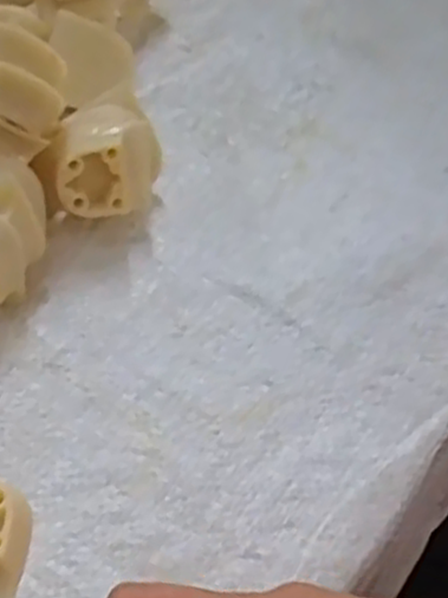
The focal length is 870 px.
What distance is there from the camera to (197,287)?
0.39 meters

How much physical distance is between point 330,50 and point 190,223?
14.7cm

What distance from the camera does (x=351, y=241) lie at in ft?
1.35

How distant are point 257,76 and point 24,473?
0.26 m

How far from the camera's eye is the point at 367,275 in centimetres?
39.9

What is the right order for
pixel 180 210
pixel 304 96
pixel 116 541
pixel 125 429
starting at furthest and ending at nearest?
pixel 304 96, pixel 180 210, pixel 125 429, pixel 116 541

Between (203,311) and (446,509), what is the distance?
143 mm

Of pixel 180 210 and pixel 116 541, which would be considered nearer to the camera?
pixel 116 541

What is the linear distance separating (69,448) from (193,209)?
0.14 meters

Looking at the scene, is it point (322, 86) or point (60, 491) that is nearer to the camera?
point (60, 491)

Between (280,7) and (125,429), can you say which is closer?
(125,429)

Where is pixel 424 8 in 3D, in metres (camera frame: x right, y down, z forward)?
(0.110, -0.159, 0.534)

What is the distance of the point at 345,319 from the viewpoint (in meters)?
0.38

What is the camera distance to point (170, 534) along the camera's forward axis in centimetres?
30.5

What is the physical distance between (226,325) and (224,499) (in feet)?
0.27

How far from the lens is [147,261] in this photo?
0.39 metres

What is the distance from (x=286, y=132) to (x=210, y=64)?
58mm

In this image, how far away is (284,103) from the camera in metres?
0.47

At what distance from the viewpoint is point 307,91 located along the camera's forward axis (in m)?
0.48

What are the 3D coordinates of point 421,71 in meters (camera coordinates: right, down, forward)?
(0.103, -0.119, 0.504)

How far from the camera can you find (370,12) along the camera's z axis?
0.52 m

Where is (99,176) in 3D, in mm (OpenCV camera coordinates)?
(-53, -51, 374)

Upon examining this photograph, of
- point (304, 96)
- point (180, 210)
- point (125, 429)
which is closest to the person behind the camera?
point (125, 429)
